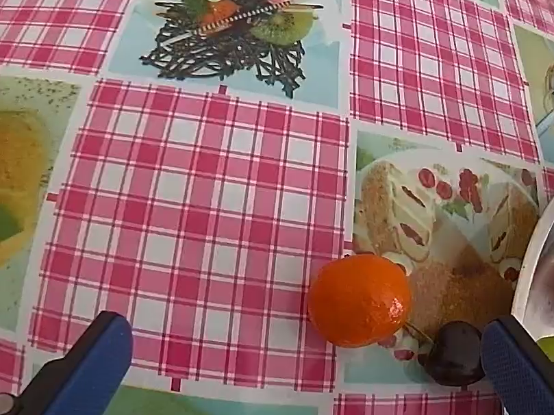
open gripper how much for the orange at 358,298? about 37 mm
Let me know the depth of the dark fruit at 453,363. about 152 mm
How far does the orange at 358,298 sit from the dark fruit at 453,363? about 54 mm
